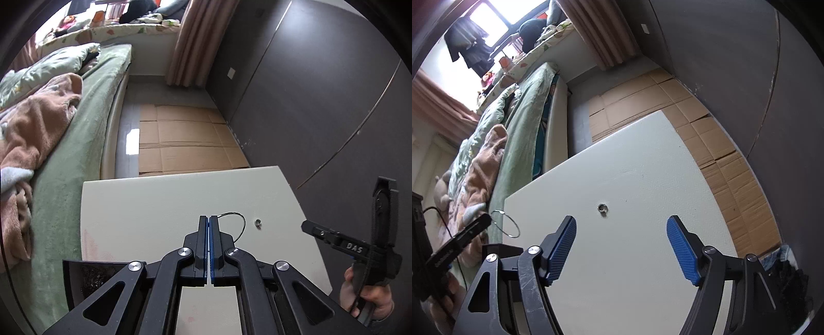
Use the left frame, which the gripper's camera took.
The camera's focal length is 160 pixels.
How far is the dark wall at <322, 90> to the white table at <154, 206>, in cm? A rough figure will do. 77
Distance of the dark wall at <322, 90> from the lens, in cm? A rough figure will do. 48
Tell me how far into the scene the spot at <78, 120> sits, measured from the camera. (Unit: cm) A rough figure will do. 28
